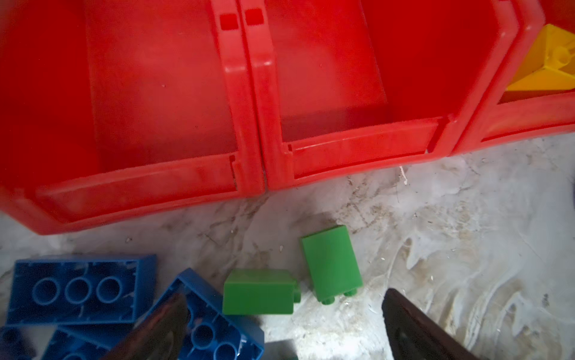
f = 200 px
Input: In the photo, do the fingertips sit to the right or to the left of the containers located at (249, 174)?
Output: Right.
Input: Going by the picture alone, is the small green brick located at (260, 291) up or down from the containers located at (249, 174)? One word.
Output: Down.
Input: Based on this photo, does the small green brick located at (260, 291) appear left of the end effector? Return a boolean.
Output: True
